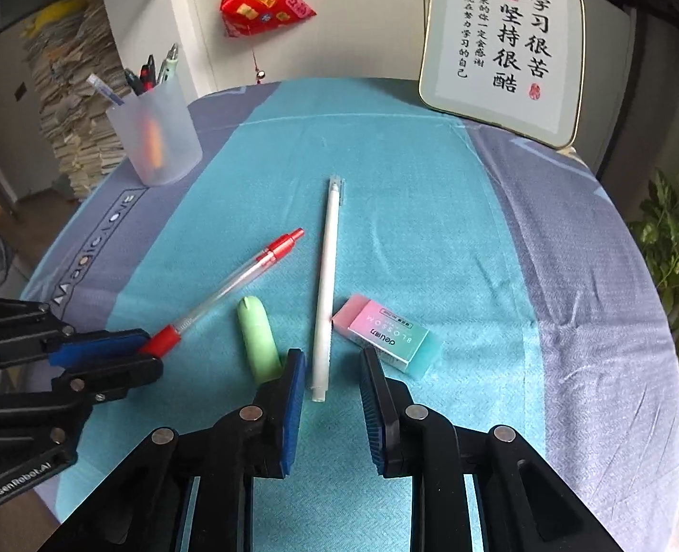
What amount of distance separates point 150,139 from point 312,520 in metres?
0.290

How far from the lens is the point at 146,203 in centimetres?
22.3

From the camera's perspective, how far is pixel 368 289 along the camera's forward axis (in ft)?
0.493

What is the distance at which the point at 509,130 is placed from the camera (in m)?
0.260

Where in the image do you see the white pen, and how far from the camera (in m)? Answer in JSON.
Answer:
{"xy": [325, 299], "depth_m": 0.143}

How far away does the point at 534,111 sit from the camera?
23.4cm

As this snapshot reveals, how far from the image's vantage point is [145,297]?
0.511 feet

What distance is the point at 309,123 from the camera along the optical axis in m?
0.280

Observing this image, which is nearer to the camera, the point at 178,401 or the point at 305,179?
the point at 178,401

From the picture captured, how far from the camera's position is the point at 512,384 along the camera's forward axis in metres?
0.112

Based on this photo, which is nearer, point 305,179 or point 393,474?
point 393,474

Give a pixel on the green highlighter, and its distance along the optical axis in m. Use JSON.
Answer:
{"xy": [259, 337], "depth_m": 0.125}

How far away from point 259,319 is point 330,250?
5.7 cm

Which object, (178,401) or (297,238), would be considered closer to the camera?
(178,401)

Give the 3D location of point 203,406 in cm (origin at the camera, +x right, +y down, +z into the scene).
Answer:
(-6.2, 6.0, 11.6)

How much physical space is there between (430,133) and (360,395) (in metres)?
0.243

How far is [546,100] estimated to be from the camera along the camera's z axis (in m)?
0.221

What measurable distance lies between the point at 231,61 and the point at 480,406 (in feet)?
2.632

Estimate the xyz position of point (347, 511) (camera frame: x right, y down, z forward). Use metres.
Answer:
(0.004, 0.091, 0.087)
